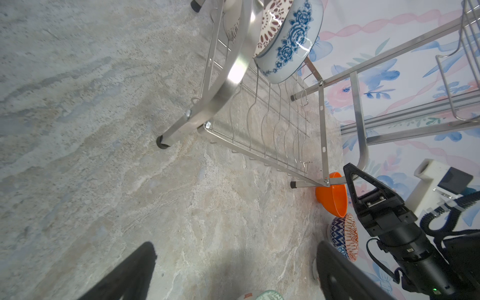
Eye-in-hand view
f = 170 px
My fingers vs the blue floral bowl seen at [279, 60]: how far apart, left to right in mm? No need to be exact. Leave out the unit. Positive means right.
+60
What's the distance from the claw tips to the plain orange bowl seen at [332, 195] in mm? No need to be exact. Leave out the unit.
405
Question for the scene: gripper goes 100 mm ahead in its facing direction — is the blue floral bowl seen at [279, 60] still beyond it? (yes/no)
Yes.
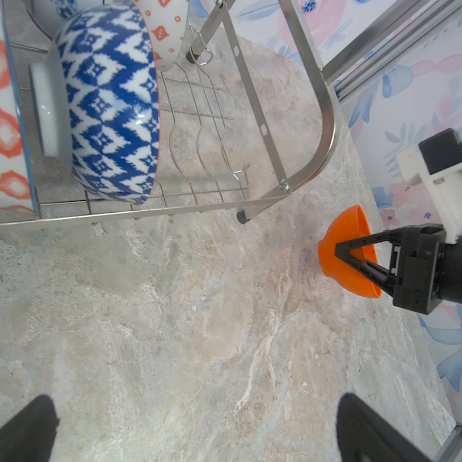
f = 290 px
My fingers vs the blue patterned bowl seen at [94, 80]: how far apart, left to right in mm? No need to be exact. Leave out the unit. Use signs: + is right.
-51
Question for the scene: gripper goes 130 mm ahead in its facing direction — is the blue patterned bowl seen at [94, 80] still beyond it? (yes/no)
No.
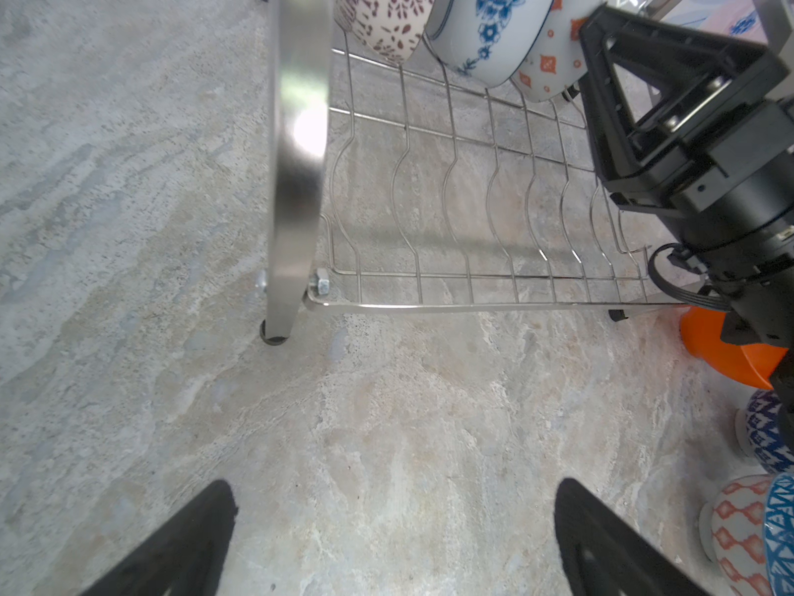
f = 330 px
My fingers vs the bowl seen at [480, 34]: how far apart, left to right in mm? No need to be exact. Leave out the unit. Use signs: + is right.
+45
Question for the scene: gripper goes 400 mm ahead in its facing direction — is the bowl seen at [480, 34] still beyond it? (yes/no)
No.
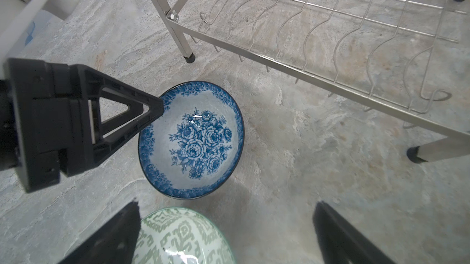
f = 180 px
My fingers vs the dish rack seen at [314, 64]: how far apart, left to right in mm? No need to be exact. Leave out the unit. Positive means right.
+118
Question for the scene: gripper goes 90 mm ahead in its facing direction — is the dish rack seen at [314, 64] still beyond it? (yes/no)
Yes.
